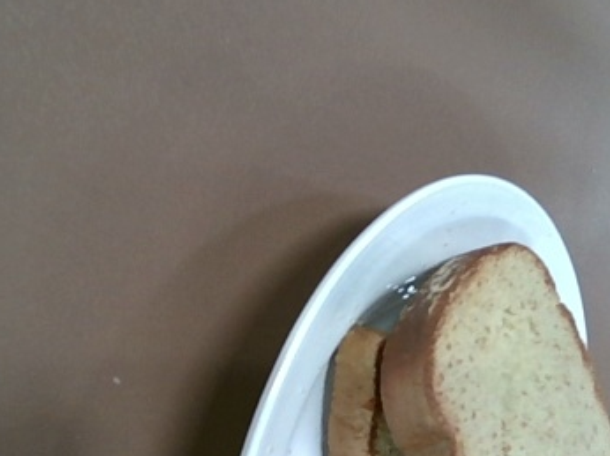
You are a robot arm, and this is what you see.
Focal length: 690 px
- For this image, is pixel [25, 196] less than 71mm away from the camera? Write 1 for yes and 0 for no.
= 0
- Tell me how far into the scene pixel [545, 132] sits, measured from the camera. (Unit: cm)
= 34.0
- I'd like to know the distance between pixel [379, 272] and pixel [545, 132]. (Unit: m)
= 0.177
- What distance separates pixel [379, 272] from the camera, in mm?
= 205
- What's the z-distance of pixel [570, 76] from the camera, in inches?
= 14.2
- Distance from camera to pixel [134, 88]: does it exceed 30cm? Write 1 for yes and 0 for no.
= 0
